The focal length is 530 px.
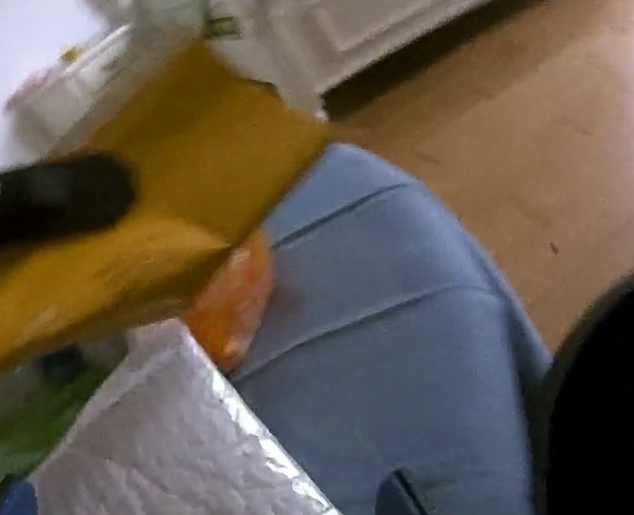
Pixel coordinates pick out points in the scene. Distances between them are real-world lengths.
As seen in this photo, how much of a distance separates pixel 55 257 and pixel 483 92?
1579 mm

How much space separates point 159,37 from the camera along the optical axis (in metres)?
2.843

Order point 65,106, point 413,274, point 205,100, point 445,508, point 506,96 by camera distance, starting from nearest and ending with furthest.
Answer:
point 445,508 < point 205,100 < point 413,274 < point 506,96 < point 65,106

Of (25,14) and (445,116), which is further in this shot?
(25,14)

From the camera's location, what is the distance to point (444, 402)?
0.507 feet

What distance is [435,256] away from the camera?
0.660 ft

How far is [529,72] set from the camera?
1491 millimetres

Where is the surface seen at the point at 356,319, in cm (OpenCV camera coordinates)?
(1.5, 2.3, 19.7)

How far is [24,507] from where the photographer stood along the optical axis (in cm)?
9.0

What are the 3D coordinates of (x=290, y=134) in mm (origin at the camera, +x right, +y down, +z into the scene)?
(-7, -36, 154)

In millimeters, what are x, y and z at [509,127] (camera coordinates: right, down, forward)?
(516, -353, 1315)

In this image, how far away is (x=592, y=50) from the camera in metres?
1.445

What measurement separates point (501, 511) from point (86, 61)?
275.8 centimetres

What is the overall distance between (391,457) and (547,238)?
3.088ft

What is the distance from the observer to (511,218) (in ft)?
3.496

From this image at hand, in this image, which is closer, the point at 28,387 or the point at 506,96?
the point at 28,387

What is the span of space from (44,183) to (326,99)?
1940 mm

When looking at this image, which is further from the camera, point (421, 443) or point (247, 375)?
point (247, 375)

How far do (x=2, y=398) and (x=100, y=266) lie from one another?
0.151 meters

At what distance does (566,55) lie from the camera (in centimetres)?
148.3

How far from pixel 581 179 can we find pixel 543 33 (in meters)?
0.913

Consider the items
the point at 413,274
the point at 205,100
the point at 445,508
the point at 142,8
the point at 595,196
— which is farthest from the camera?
the point at 142,8

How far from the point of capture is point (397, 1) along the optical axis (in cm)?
159.1
